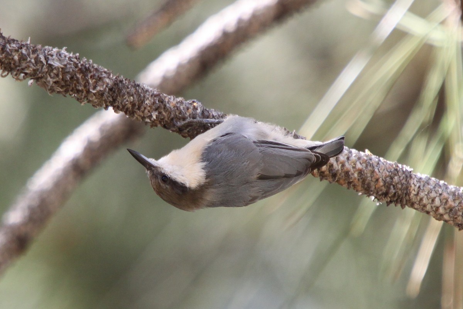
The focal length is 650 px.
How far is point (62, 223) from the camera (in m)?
0.35
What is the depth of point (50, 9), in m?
0.34
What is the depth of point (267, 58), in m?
0.36
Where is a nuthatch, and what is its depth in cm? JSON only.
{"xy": [234, 164], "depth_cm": 29.8}
